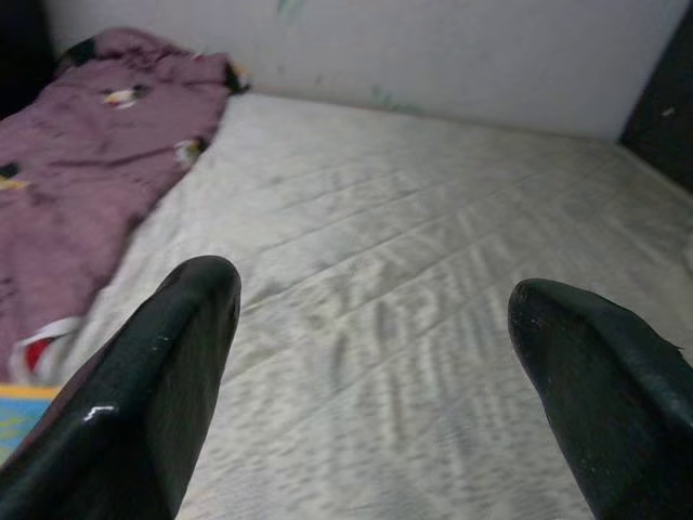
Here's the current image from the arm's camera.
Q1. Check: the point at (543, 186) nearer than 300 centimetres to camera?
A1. yes

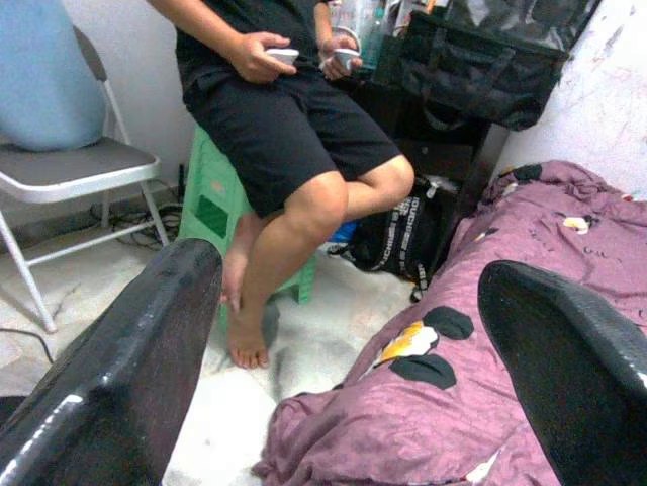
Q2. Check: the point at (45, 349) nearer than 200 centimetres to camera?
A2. yes

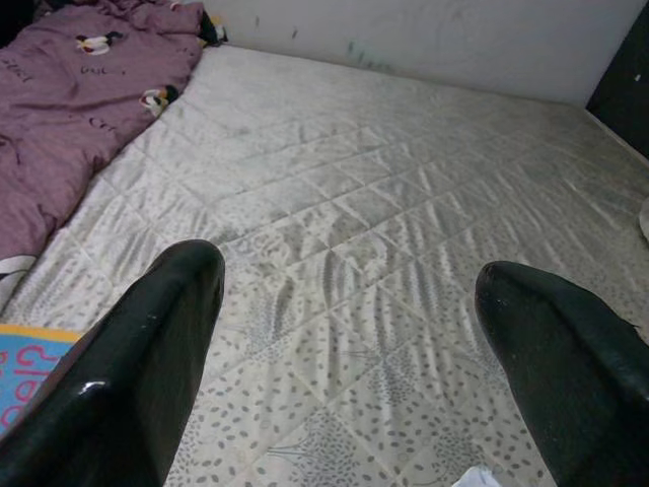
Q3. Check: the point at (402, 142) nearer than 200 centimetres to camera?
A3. yes

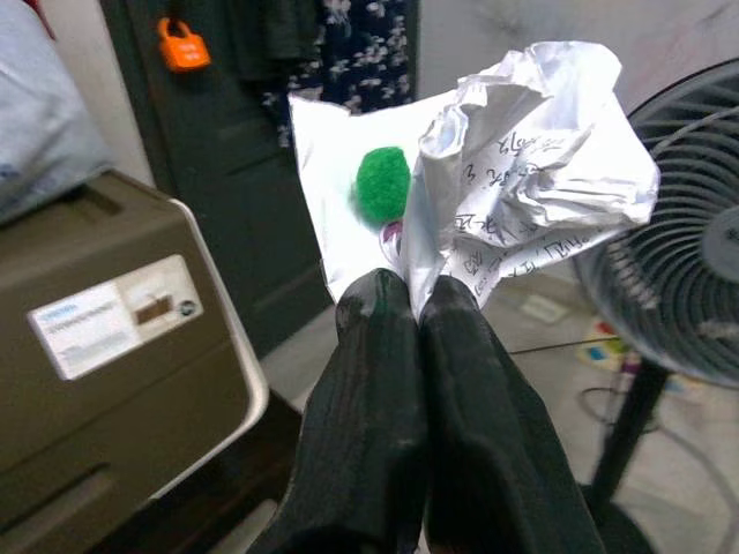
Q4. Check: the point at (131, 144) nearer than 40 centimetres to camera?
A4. no

